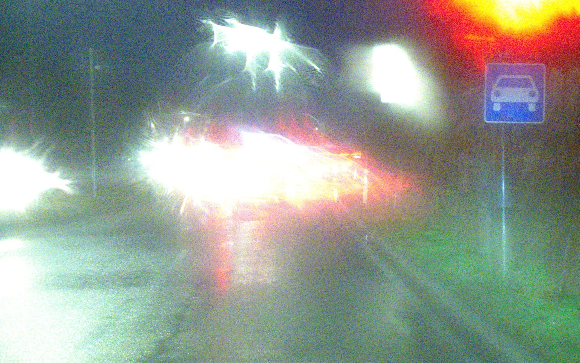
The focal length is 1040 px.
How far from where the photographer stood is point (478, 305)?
34.0 feet

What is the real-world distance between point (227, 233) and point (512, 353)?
23.5m

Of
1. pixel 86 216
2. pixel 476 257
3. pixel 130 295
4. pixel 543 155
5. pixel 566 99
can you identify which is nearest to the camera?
pixel 566 99

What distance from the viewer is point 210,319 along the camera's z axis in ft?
32.5

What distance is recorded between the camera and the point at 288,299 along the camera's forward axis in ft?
36.8

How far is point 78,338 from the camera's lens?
8.48 meters

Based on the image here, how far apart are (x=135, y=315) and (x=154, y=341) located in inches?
47.6

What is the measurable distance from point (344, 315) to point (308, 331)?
1.12 metres

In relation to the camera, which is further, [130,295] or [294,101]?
[294,101]

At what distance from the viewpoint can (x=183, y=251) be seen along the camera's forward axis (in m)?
16.9

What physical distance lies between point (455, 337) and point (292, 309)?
2.07m

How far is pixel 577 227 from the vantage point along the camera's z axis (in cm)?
1008

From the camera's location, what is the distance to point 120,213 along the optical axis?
27268mm

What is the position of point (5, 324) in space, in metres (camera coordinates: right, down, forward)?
(-2.53, 1.30, 9.26)

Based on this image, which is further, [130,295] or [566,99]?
[130,295]

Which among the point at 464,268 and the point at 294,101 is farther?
the point at 294,101

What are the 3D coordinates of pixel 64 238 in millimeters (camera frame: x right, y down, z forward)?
(-4083, 1102, 18922)

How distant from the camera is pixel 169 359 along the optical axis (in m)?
8.05

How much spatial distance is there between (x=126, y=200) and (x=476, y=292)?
68.5ft

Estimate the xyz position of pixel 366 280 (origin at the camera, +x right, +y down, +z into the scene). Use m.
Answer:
(0.98, 1.28, 13.02)

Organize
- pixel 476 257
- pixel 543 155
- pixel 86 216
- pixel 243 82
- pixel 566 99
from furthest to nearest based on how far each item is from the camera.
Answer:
pixel 243 82 > pixel 86 216 > pixel 476 257 > pixel 543 155 > pixel 566 99

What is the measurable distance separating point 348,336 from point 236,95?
62603 mm

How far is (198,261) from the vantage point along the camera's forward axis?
15.2 metres
